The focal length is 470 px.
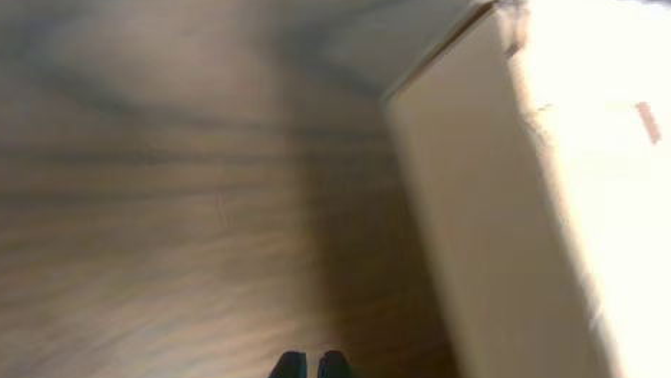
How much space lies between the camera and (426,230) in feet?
0.74

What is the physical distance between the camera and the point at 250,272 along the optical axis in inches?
7.02

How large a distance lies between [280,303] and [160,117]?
0.09m

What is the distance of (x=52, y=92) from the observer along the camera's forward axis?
0.518ft

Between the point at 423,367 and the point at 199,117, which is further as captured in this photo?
the point at 423,367

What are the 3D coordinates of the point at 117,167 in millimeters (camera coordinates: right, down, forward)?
(-78, -8, 163)

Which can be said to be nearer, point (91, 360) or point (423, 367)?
point (91, 360)

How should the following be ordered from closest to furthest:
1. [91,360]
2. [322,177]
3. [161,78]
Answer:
[91,360] → [161,78] → [322,177]

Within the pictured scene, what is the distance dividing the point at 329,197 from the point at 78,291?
103 millimetres

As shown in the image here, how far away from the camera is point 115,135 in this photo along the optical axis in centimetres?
16.5

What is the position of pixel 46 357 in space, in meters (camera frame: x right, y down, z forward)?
(-0.091, 0.053, 0.139)

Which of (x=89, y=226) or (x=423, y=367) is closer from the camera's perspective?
(x=89, y=226)

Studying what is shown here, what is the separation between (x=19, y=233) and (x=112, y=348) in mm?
48

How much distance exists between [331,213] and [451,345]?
86 mm

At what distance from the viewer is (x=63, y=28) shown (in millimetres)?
164

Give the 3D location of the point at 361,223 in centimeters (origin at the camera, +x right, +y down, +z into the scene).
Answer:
(1.1, 1.5, 20.8)

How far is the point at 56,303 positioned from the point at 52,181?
0.04m

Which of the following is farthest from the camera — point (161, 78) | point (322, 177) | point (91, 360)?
point (322, 177)

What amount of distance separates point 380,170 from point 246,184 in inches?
2.60

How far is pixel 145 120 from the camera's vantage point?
0.17 meters

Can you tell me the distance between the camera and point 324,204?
201mm

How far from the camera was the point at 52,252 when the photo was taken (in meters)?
0.15

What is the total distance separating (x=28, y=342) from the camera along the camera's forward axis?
0.14m
